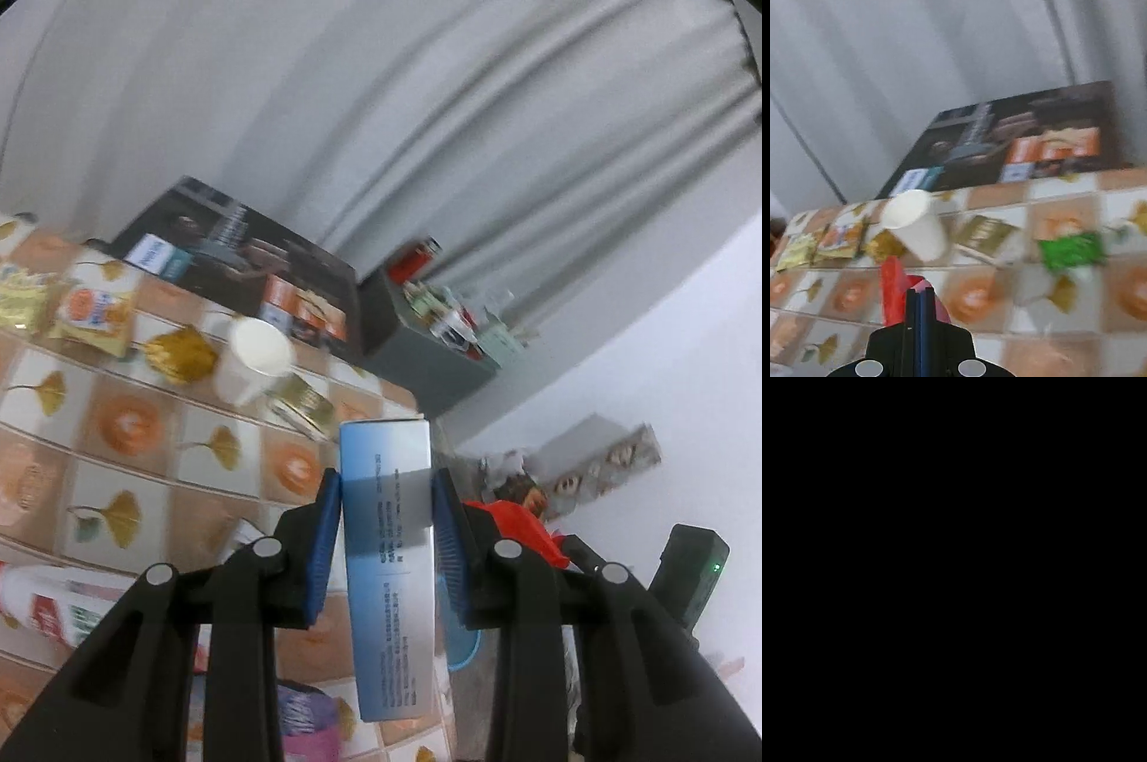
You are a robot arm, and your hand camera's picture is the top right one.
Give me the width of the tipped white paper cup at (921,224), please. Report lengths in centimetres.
~6.6 centimetres
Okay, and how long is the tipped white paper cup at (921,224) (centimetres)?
~10.1 centimetres
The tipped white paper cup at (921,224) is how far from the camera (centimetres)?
~44.2 centimetres
